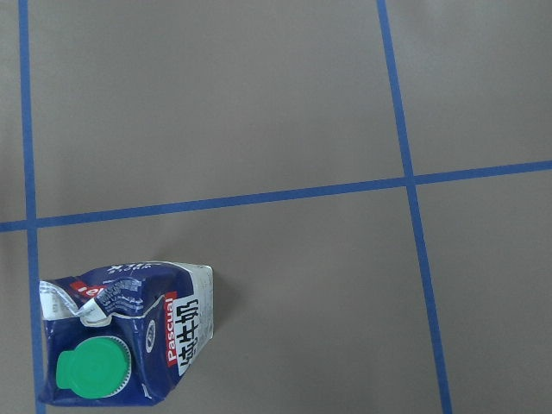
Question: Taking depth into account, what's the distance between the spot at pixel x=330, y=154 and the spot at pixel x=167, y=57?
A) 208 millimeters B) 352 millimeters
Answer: A) 208 millimeters

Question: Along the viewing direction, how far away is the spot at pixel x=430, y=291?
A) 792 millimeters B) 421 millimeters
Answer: B) 421 millimeters

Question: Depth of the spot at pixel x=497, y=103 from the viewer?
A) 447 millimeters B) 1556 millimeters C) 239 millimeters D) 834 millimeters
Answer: A) 447 millimeters

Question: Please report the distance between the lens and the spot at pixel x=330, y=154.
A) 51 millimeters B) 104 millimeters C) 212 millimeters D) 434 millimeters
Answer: D) 434 millimeters

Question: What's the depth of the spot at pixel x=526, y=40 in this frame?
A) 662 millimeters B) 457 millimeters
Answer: B) 457 millimeters

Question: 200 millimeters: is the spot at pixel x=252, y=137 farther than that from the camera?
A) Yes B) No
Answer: A) Yes

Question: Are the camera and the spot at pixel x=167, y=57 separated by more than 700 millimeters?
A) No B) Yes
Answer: A) No

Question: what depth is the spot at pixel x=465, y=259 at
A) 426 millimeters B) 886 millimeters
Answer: A) 426 millimeters

